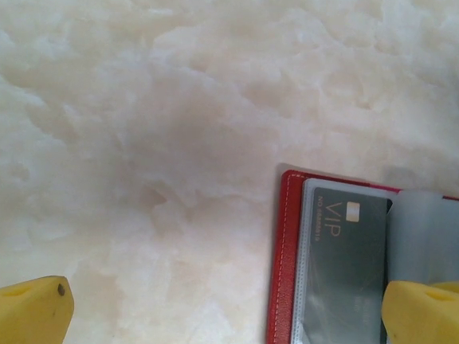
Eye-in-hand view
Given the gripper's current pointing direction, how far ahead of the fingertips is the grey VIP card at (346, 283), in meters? 0.063 m
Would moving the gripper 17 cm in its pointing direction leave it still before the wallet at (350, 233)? no
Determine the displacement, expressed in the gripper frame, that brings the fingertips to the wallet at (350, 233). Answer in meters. 0.071 m to the right, 0.035 m down, 0.079 m forward
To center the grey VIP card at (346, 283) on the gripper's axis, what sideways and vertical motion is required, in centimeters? 6.7 cm to the right, 5.7 cm down
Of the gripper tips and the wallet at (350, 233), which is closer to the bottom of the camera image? the gripper tips
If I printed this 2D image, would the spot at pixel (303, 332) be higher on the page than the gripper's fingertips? no
